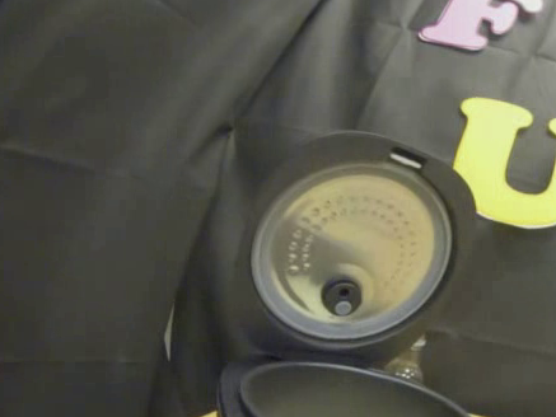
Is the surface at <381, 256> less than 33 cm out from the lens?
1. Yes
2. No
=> 2.
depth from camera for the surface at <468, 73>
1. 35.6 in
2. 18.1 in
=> 1.
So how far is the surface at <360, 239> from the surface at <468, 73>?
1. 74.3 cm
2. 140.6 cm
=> 1.
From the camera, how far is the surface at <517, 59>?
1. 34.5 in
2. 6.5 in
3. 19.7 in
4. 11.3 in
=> 1.
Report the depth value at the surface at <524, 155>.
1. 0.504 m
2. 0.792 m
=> 2.
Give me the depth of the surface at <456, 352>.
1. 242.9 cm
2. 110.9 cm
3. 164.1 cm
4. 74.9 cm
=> 4.
